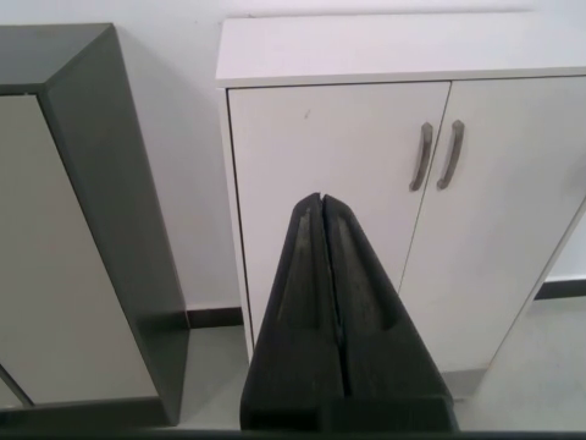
Distance from camera to the surface at column 225, row 380 minus distance to the surface at column 263, row 268: what is it? Answer in a sentence.
Answer:
The surface at column 225, row 380 is 40.5 cm farther back.
How far is the surface at column 480, row 232 located from the surface at column 263, row 268? Tell me briefly.
Answer:
Estimated: 32.0 cm.
I want to know how far the surface at column 480, row 232 is from the camera. Tell me briefly.
Answer:
Estimated at 59.0 cm.
